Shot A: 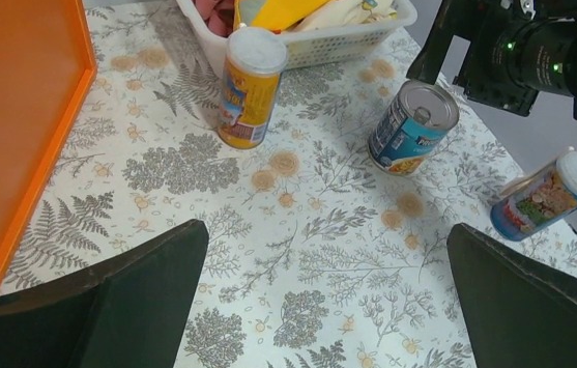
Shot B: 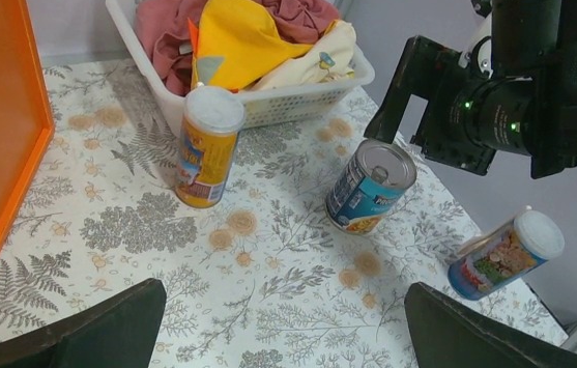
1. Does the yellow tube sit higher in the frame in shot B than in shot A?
no
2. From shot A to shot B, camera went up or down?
up
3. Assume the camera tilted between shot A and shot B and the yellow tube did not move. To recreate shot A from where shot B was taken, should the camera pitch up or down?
down
